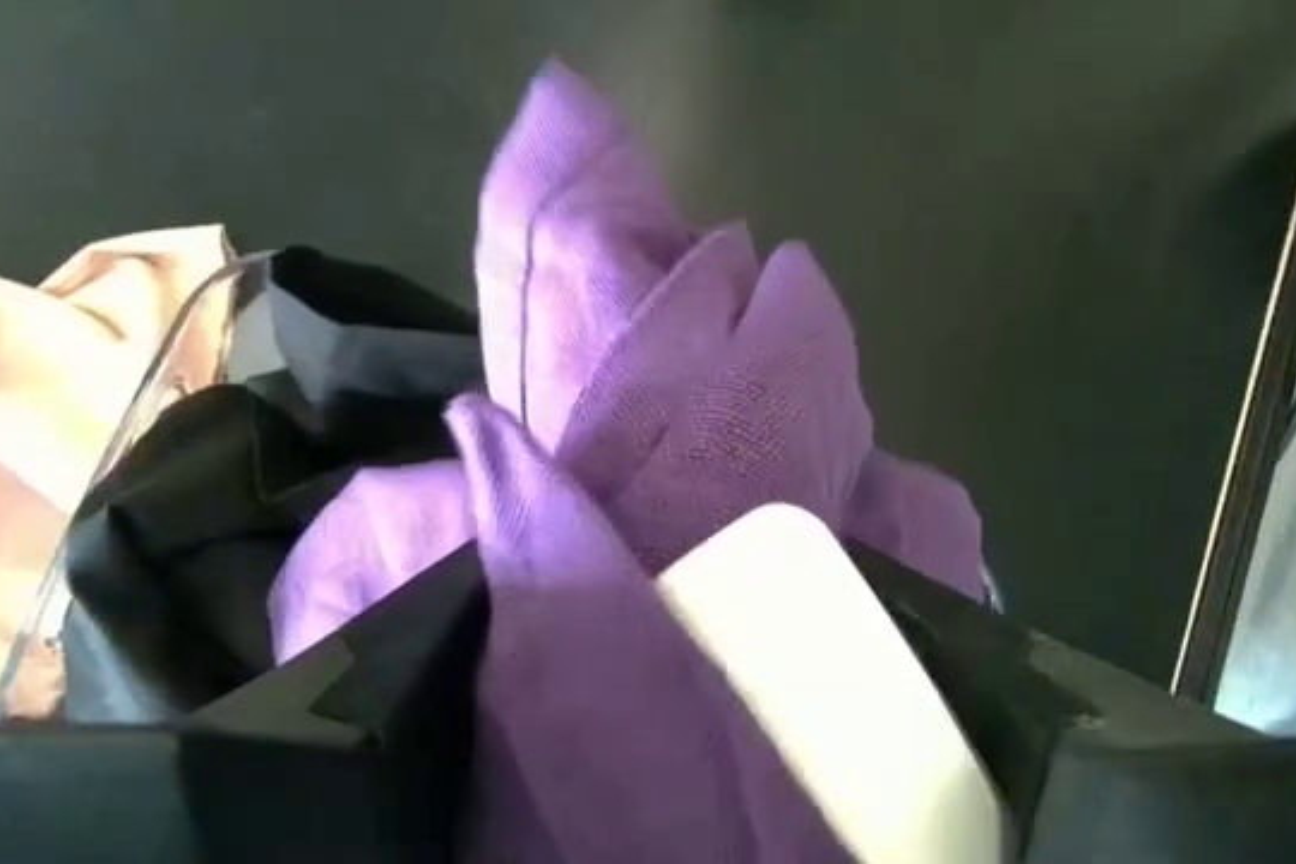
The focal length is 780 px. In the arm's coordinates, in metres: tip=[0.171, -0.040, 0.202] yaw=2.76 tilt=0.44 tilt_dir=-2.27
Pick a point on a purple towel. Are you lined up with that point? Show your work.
Purple towel: at (654, 397)
Spot straight below the gripper: (670, 574)
Error right in the image ≈ -0.003 m
Error up in the image ≈ 0.025 m
Image right, in the arm's axes = (cos(yaw), sin(yaw)) = (cos(2.76), sin(2.76)) = (-0.928, 0.372)
Image up, in the arm's axes = (-sin(yaw), cos(yaw)) = (-0.372, -0.928)
Move = error right × image right + error up × image up = -0.003 × (-0.928, 0.372) + 0.025 × (-0.372, -0.928) = (-0.007, -0.024) m
New position = tip + move = (0.171, -0.040) + (-0.007, -0.024) = (0.164, -0.064) m
Length of the move = √((-0.007)² + (-0.024)²) = 0.025 m
Lined up (within 0.02 m)? 0.025 ≥ 0.02, so no
